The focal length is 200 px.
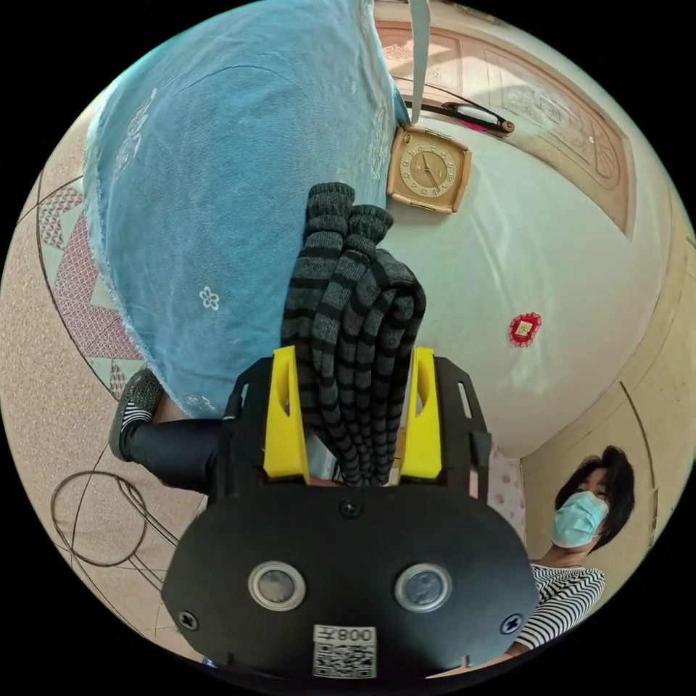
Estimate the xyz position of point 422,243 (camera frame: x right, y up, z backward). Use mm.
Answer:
(542, 843, -1352)

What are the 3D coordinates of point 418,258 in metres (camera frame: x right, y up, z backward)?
(0.534, 0.756, -1.445)

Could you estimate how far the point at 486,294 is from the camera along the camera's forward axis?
4.683 ft

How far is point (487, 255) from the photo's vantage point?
4.037 ft

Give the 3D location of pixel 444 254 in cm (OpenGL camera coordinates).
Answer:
(71.4, 76.5, -135.5)

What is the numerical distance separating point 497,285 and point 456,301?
1.262 feet

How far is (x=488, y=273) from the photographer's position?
1.315m

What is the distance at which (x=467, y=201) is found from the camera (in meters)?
1.032

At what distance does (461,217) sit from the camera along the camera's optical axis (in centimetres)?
112.1

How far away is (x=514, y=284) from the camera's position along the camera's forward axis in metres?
1.278

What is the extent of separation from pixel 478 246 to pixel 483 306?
521mm

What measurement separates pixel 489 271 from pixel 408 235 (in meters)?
0.692

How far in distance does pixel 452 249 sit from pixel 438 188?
1.545 feet

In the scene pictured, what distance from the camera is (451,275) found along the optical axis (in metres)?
1.445

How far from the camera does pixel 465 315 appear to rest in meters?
1.617

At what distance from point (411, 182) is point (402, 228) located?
1.170 feet

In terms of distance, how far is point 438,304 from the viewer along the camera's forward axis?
1.639 meters
